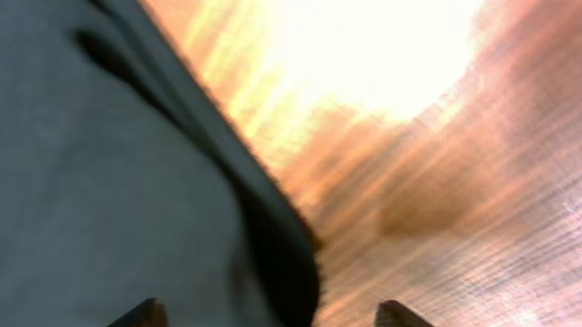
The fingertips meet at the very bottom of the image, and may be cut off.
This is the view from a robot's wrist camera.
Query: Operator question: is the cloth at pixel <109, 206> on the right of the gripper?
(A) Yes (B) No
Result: (B) No
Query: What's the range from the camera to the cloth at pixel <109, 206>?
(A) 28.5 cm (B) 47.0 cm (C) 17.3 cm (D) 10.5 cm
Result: (C) 17.3 cm
